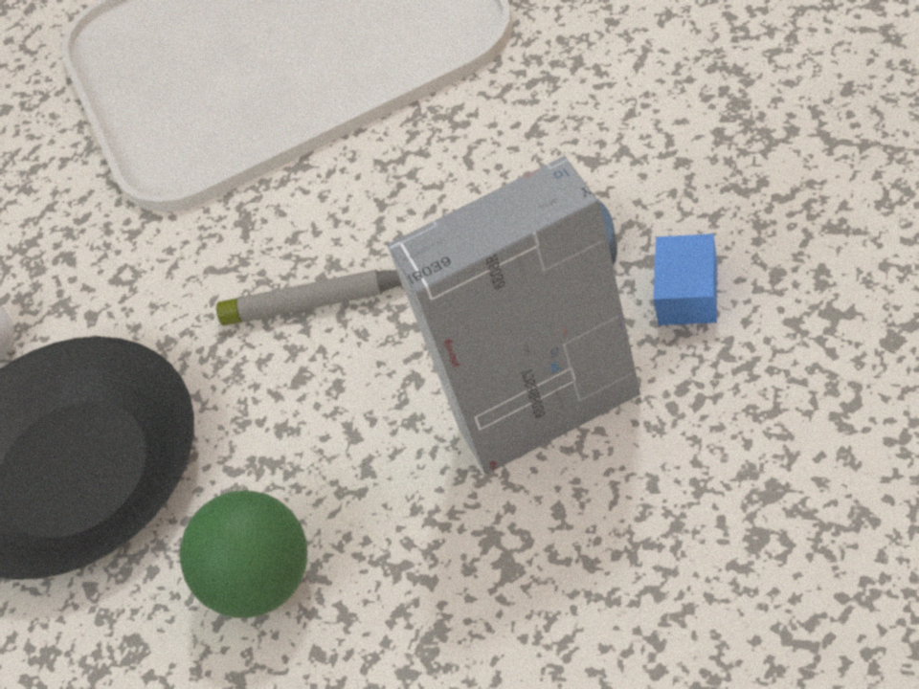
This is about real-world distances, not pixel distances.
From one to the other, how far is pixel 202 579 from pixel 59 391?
0.208 m

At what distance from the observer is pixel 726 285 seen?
36.10 inches

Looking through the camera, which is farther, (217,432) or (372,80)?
(372,80)

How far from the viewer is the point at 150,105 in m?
1.105

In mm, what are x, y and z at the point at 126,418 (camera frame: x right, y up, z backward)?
(-197, -44, -947)

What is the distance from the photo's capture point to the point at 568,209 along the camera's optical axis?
2.477 feet

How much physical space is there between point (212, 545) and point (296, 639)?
0.242 ft

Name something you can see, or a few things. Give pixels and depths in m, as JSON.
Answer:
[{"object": "plate", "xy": [86, 451], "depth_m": 0.940}, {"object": "marker", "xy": [305, 296], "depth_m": 0.961}]

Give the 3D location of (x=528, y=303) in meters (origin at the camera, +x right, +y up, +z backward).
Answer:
(0.034, 0.020, -0.786)

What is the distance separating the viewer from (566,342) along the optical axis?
0.822 meters

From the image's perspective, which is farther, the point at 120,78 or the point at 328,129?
the point at 120,78

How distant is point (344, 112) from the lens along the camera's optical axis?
106.1 centimetres

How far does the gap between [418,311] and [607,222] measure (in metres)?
0.200

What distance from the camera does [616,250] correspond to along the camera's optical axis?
3.103 feet

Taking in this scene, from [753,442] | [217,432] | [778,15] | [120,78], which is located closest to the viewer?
[753,442]

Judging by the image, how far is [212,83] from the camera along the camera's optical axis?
1104 mm

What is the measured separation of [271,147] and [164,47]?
5.65 inches

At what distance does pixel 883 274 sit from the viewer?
89.9 centimetres
